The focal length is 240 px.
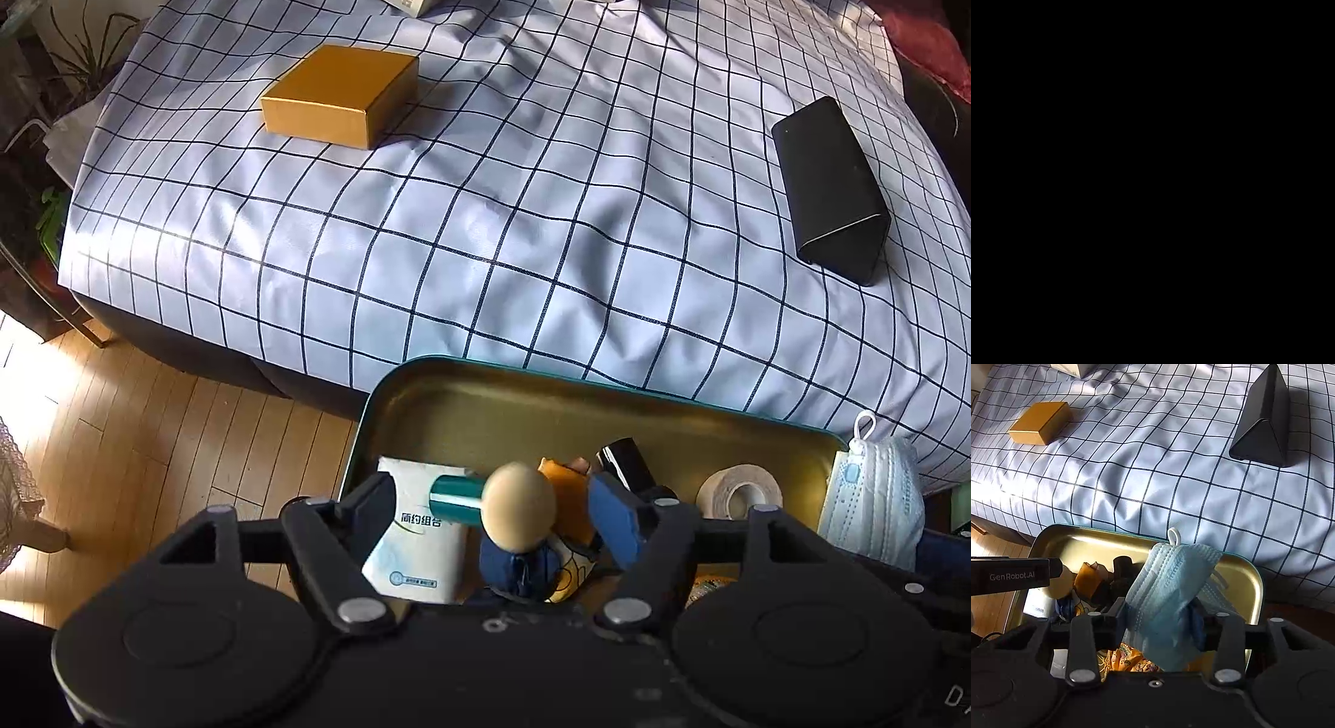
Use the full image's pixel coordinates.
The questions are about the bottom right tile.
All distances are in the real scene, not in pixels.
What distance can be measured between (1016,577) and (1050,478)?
0.245 meters

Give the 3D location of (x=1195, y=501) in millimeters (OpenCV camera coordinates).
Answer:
(45, -48, 259)

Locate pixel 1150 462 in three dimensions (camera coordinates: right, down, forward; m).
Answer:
(-0.003, -0.102, 0.290)

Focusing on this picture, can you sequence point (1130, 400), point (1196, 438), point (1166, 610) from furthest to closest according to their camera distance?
point (1130, 400) → point (1196, 438) → point (1166, 610)

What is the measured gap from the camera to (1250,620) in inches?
9.14

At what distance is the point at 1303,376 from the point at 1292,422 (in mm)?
141

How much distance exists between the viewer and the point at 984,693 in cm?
4.1

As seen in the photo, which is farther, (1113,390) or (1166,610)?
(1113,390)

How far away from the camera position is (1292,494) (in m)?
0.224

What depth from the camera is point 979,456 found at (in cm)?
43.0

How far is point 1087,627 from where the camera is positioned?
83 mm

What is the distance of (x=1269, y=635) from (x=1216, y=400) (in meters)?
0.371

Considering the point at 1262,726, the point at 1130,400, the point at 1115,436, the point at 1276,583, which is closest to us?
the point at 1262,726

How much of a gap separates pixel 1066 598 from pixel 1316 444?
0.350 meters

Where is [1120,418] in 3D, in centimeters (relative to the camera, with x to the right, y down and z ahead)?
(-5.2, -20.2, 35.5)

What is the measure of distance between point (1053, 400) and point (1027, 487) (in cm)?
22.8

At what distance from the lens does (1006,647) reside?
0.220 feet

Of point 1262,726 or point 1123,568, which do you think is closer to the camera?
point 1262,726

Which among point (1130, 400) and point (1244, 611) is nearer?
point (1244, 611)

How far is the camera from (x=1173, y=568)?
123 mm

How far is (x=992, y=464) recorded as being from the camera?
39.3 cm

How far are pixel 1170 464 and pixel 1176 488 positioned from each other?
0.037 metres

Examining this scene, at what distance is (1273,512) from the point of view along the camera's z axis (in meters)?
0.230
